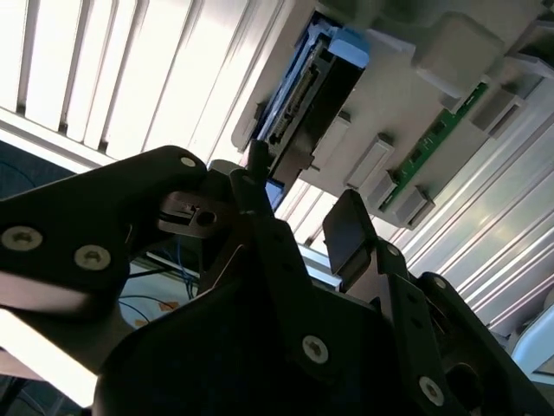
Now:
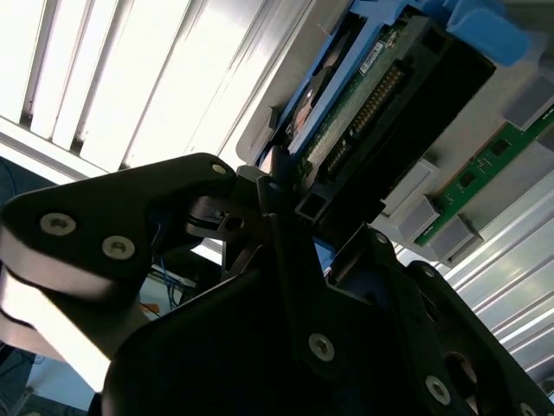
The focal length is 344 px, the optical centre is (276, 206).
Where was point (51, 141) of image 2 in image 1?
[83, 143]
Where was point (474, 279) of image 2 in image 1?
[437, 242]
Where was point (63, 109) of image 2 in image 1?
[92, 114]
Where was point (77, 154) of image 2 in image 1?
[103, 152]
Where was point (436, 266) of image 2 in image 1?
[403, 232]
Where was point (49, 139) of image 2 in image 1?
[81, 142]
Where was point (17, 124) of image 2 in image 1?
[56, 131]
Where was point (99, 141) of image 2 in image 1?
[120, 140]
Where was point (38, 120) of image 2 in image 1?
[72, 124]
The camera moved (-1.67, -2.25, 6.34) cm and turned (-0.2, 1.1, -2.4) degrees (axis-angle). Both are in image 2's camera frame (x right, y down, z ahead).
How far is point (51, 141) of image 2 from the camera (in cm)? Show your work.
In image 1: (83, 143)
Lens distortion: small
Corrected for the turn = (83, 143) rotated by (0.2, -1.1, 2.4) degrees = (77, 133)
Disparity in x = 77 - 51 = 26 px
Pixels from centre = 77 - 276 = -199 px
Depth = (focal length × move right - pixels from centre × move ahead) / disparity = (344 × (-1.67) - (-199) × 6.34) / 26 = (-574.48 - (-1261.66)) / 26 = 687.18 / 26 = 26.4 cm
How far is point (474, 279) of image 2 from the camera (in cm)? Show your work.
In image 1: (437, 242)
Lens distortion: small
Corrected for the turn = (437, 242) rotated by (0.2, -1.1, 2.4) degrees = (427, 247)
Disparity in x = 427 - 474 = -47 px
Pixels from centre = 427 - 276 = 151 px
Depth = (focal length × move right - pixels from centre × move ahead) / disparity = (344 × (-1.67) - 151 × 6.34) / (-47) = (-574.48 - 957.34) / (-47) = -1531.82 / (-47) = 32.6 cm
